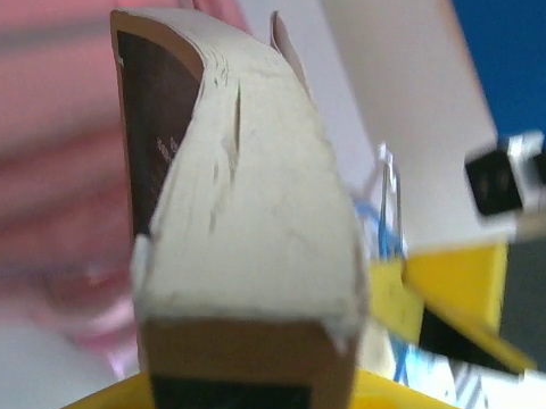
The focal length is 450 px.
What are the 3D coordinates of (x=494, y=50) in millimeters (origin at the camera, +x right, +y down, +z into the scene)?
(272, -190, 565)

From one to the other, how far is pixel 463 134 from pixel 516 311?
19.10 inches

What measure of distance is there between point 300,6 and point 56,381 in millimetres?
490

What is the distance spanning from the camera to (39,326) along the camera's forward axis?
237mm

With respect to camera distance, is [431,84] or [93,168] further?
[431,84]

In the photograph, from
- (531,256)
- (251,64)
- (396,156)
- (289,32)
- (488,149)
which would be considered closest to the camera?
(251,64)

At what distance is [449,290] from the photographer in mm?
175

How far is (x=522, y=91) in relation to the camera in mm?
558

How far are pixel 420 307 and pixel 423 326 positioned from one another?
1.2cm

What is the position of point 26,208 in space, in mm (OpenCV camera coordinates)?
(-113, 2, 199)

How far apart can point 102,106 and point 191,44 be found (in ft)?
0.504

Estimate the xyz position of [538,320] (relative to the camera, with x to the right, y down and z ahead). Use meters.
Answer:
(0.098, 0.043, 0.170)

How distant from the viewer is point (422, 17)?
601 millimetres

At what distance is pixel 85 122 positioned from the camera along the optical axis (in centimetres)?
21.7

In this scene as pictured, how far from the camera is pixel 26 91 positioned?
199mm

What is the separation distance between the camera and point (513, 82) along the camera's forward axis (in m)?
0.561

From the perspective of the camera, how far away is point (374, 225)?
55.0 centimetres

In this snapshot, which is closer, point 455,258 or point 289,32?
point 455,258

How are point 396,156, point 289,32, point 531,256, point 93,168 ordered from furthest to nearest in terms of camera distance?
point 396,156 > point 289,32 > point 93,168 > point 531,256

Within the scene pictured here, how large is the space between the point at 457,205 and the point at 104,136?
1.751 feet

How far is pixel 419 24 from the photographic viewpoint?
60.6 cm

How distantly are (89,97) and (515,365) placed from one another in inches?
8.81
